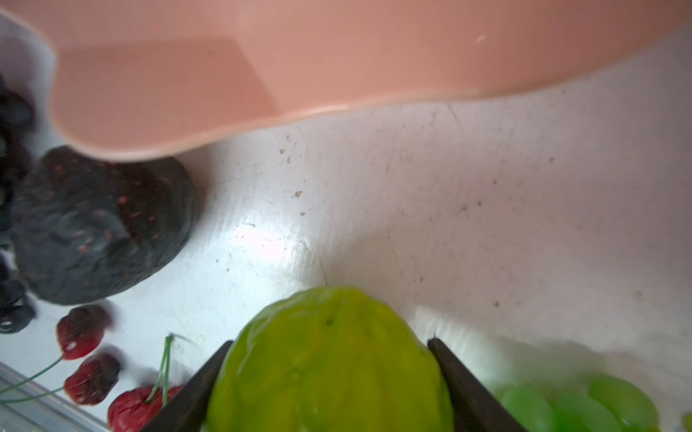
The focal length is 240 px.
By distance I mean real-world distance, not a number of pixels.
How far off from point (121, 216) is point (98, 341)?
0.130 m

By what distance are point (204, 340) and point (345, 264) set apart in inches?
4.14

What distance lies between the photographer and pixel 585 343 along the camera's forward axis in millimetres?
106

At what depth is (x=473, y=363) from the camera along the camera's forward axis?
0.388 ft

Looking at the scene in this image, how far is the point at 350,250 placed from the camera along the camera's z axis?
119 millimetres

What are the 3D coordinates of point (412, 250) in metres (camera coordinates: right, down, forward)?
(0.037, 0.016, 0.113)

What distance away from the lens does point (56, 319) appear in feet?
0.590

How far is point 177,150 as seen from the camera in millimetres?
54

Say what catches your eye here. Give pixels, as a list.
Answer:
- bumpy lime-green ball (325, 373)

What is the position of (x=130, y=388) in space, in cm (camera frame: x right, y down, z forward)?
(-14.8, 12.0, 17.7)

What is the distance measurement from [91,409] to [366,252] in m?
0.259

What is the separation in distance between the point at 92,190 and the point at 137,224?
0.016 metres

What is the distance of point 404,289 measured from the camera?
0.118m

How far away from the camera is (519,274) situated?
0.105 metres

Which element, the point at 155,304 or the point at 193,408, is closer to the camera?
the point at 193,408

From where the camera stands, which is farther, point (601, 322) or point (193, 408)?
point (601, 322)

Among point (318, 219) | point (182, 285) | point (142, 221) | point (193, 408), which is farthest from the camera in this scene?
point (182, 285)

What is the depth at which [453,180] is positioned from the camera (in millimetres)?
103
